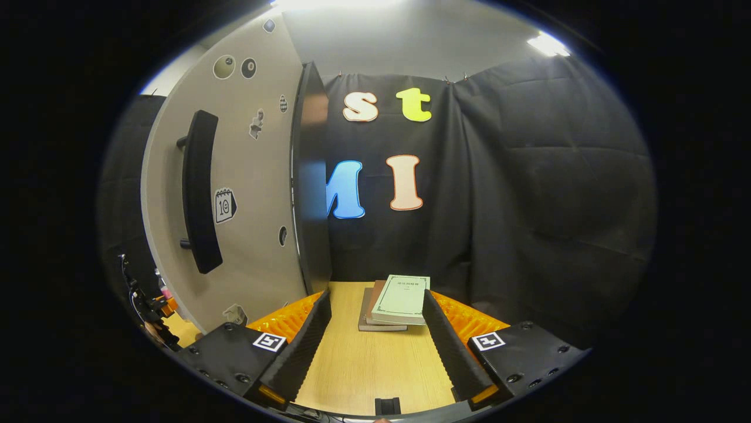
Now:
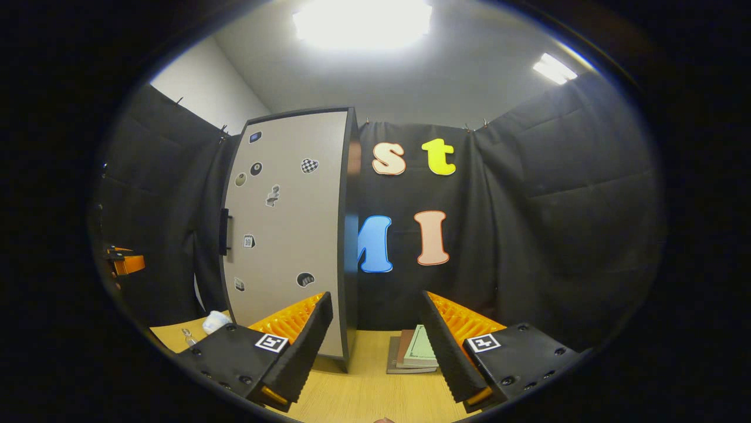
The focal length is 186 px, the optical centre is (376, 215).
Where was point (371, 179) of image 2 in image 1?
[341, 126]
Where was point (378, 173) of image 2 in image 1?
[349, 120]
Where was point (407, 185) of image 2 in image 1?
[379, 131]
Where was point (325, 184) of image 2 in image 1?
[274, 121]
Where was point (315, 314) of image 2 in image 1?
on the gripper
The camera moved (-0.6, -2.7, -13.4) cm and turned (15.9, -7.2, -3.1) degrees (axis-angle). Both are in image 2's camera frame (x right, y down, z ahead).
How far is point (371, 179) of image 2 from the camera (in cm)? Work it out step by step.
In image 1: (341, 126)
Lens distortion: too large to triangulate
Depth ≈ 103.4 cm
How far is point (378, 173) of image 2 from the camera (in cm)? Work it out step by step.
In image 1: (349, 120)
Lens distortion: too large to triangulate
Depth ≈ 104.0 cm
